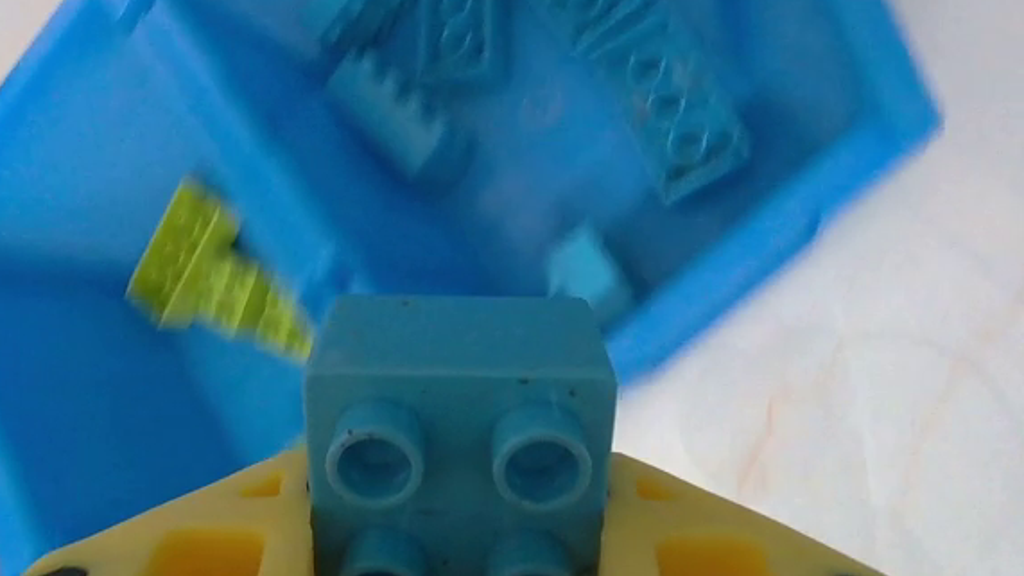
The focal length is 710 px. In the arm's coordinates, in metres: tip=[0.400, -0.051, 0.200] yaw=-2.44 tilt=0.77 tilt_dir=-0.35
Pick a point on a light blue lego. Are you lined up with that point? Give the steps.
Light blue lego: at (461, 431)
Going straight down, the gripper lands at: (671, 416)
Offset right in the picture ≈ 0.012 m (as if seen from straight overhead; perspective puts the point's pixel left of the landing spot)
Offset up in the picture ≈ 0.011 m (as if seen from straight overhead; perspective puts the point's pixel below the landing spot)
Picture right, in the arm's axes = (cos(yaw), sin(yaw)) = (cos(-2.44), sin(-2.44)) = (-0.764, -0.645)
Picture up, in the arm's axes = (-sin(yaw), cos(yaw)) = (0.645, -0.764)
Move = offset right * picture right + offset up * picture up = 0.012 * (-0.764, -0.645) + 0.011 * (0.645, -0.764) = (-0.002, -0.016) m
Goal = tip + move = (0.400, -0.051) + (-0.002, -0.016) = (0.398, -0.067) m
Distance to move = sqrt((-0.002)^2 + (-0.016)^2) = 0.016 m
Lined up (within 0.02 m)? 0.016 < 0.02, so yes
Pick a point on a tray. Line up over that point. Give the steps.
Tray: at (852, 27)
Going straight down, the gripper lands at: (671, 416)
Offset right in the picture ≈ 0.059 m
Offset up in the picture ≈ 0.097 m
Picture right, in the arm's axes = (cos(yaw), sin(yaw)) = (cos(-2.44), sin(-2.44)) = (-0.764, -0.645)
Picture up, in the arm's axes = (-sin(yaw), cos(yaw)) = (0.645, -0.764)
Move = offset right * picture right + offset up * picture up = 0.059 * (-0.764, -0.645) + 0.097 * (0.645, -0.764) = (0.017, -0.112) m
Goal = tip + move = (0.400, -0.051) + (0.017, -0.112) = (0.417, -0.163) m
Distance to move = sqrt(0.017^2 + (-0.112)^2) = 0.113 m
Lined up to begin with (within 0.02 m)? 0.113 >= 0.02, so no
